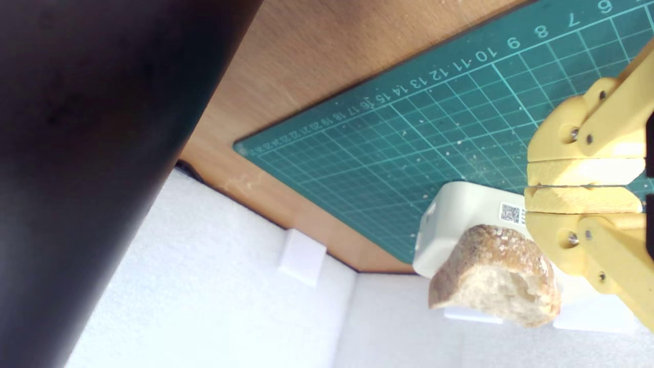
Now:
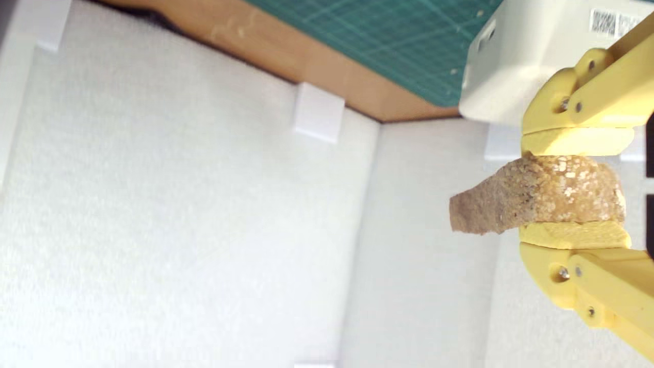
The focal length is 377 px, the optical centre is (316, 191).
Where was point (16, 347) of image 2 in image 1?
out of view
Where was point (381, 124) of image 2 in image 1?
[357, 273]
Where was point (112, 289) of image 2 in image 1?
out of view
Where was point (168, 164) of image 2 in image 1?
[163, 285]
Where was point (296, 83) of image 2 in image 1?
[286, 228]
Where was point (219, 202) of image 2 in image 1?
[199, 327]
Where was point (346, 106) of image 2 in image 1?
[327, 253]
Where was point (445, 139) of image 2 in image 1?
[412, 293]
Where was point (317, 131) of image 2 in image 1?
[299, 271]
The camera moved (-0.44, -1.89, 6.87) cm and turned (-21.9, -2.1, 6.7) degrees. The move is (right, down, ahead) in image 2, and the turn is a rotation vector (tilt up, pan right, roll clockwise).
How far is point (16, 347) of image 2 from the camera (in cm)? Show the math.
In image 1: out of view, so can't triangulate
Depth by eye ≈ 34.0 cm
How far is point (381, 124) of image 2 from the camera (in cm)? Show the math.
In image 1: (357, 273)
Lens distortion: small
Corrected for the turn = (357, 273) rotated by (21.9, 2.1, -6.7) degrees = (372, 121)
Shift in x = 372 - 381 = -9 px, too small to triangulate
Depth by eye ≈ 60.5 cm
